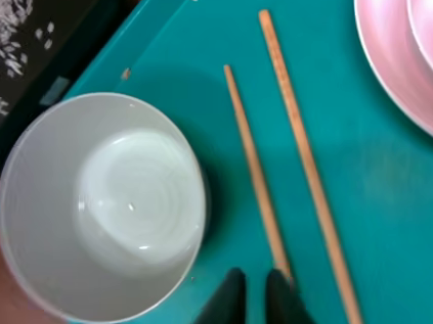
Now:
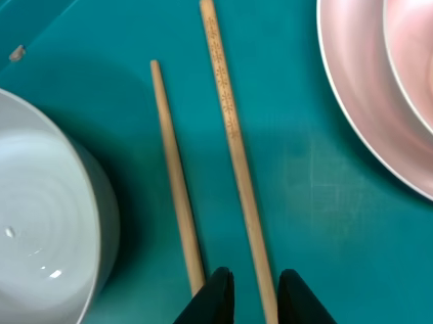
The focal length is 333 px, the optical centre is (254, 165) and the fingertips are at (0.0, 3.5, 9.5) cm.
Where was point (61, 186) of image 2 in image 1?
[167, 171]
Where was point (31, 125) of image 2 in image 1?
[148, 123]
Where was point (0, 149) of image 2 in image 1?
[123, 144]
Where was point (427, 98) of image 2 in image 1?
out of view
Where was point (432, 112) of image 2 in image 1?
out of view
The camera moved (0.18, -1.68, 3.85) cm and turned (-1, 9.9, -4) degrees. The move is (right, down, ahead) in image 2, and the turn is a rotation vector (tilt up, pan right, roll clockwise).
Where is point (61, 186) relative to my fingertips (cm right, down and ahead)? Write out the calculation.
In image 1: (167, 171)
Lens distortion: small
With the camera's turn undone = (167, 171) rotated by (1, -9.9, 4) degrees = (102, 157)
Parallax in x = 102 - 61 = 41 px
Pixels from centre = 102 - 254 = -152 px
Depth = (focal length × move right - pixels from centre × move ahead) / parallax = (333 × 0.18 - (-152) × 3.85) / 41 = (59.94 - (-585.2)) / 41 = 645.14 / 41 = 15.7 cm
Right of the camera = (x - centre x) × depth / focal length = (61 - 254) × 15.7 / 333 = -9.1 cm
Down from the camera = (y - centre y) × depth / focal length = (186 - 165) × 15.7 / 333 = 1.0 cm
Offset = (right, down, depth) - fingertips = (-9.1, 1.0, 15.7) - (0.0, 3.5, 9.5) = (-9.1, -2.5, 6.2) cm
Would the fingertips close on that exact spot? no
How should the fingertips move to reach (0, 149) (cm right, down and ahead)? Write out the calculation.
In image 1: (123, 144)
Lens distortion: small
With the camera's turn undone = (123, 144) rotated by (1, -9.9, 4) degrees = (53, 124)
Parallax in x = 53 - 0 = 53 px
Pixels from centre = 53 - 254 = -201 px
Depth = (focal length × move right - pixels from centre × move ahead) / parallax = (333 × 0.18 - (-201) × 3.85) / 53 = (59.94 - (-773.85)) / 53 = 833.79 / 53 = 15.7 cm
Right of the camera = (x - centre x) × depth / focal length = (0 - 254) × 15.7 / 333 = -12.0 cm
Down from the camera = (y - centre y) × depth / focal length = (149 - 165) × 15.7 / 333 = -0.8 cm
Offset = (right, down, depth) - fingertips = (-12.0, -0.8, 15.7) - (0.0, 3.5, 9.5) = (-12.0, -4.3, 6.2) cm
Would the fingertips close on that exact spot? no
